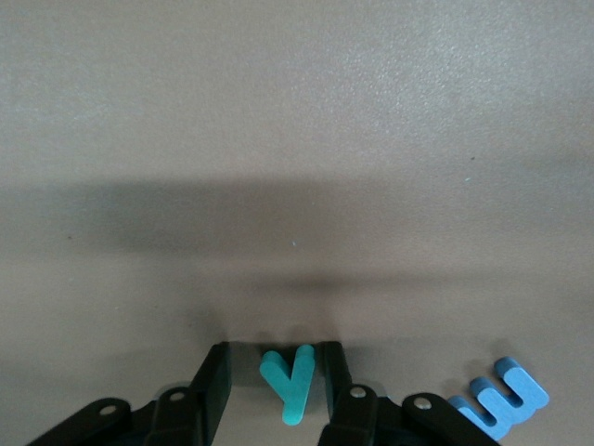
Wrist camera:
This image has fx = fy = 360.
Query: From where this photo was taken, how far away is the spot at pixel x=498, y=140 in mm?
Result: Around 133 mm.
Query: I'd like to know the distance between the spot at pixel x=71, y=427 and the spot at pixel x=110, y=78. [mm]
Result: Just about 115 mm.
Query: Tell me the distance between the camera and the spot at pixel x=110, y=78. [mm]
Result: Close to 131 mm.
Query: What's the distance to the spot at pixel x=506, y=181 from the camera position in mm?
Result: Somewhere near 136 mm.
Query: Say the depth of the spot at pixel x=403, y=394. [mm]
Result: The camera is 158 mm from the spot at pixel x=403, y=394.
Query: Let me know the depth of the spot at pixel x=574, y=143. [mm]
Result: 133 mm or so.
